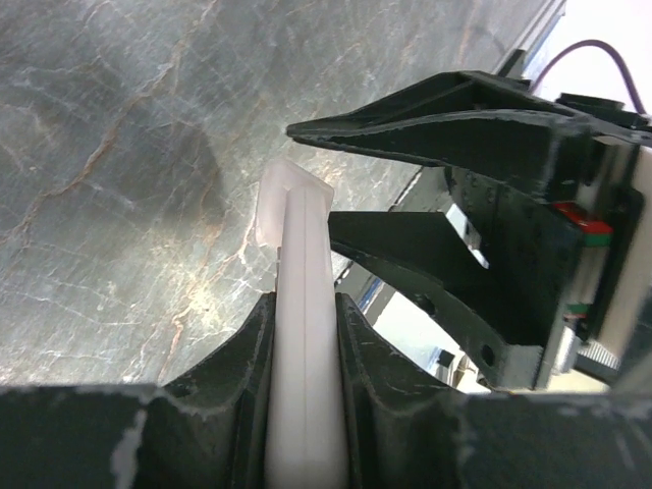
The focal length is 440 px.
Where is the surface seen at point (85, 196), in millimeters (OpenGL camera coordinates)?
(-84, 17, -151)

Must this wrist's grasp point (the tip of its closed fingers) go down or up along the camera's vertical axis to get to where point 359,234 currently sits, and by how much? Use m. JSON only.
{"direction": "up", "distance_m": 0.023}

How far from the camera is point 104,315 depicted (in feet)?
0.577

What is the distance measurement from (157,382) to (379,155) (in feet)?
0.507

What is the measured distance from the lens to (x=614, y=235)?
0.123 m

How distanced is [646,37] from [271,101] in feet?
2.215

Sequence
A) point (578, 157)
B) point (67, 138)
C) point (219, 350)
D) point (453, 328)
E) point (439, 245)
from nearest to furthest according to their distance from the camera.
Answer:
point (219, 350) < point (578, 157) < point (67, 138) < point (453, 328) < point (439, 245)

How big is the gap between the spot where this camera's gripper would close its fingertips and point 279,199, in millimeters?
57

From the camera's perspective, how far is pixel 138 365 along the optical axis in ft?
0.662

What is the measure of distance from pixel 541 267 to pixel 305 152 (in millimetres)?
149

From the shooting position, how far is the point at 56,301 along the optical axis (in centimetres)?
15.6

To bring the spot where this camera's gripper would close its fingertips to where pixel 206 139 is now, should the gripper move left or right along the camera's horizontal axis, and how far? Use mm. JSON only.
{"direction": "left", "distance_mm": 45}

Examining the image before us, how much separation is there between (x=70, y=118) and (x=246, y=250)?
0.379 feet

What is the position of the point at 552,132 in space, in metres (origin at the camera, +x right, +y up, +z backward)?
(0.056, 0.027, -0.109)

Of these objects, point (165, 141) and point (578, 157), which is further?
point (165, 141)

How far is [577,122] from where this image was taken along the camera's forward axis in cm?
10.8

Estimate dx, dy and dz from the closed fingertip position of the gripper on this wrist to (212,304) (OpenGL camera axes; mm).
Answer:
(-54, -12, -81)

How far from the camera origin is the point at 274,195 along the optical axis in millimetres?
191

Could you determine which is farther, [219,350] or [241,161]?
[241,161]

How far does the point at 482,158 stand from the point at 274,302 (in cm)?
7.6

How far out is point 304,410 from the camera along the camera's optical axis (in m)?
0.083

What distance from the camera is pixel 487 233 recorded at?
0.177 meters

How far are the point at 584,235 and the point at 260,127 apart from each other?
0.148m

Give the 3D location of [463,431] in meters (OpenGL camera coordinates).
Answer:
(0.010, -0.014, -0.032)

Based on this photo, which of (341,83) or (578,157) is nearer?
(578,157)

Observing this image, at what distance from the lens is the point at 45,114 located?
131mm

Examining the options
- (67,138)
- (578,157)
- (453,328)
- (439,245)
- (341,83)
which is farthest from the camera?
(341,83)
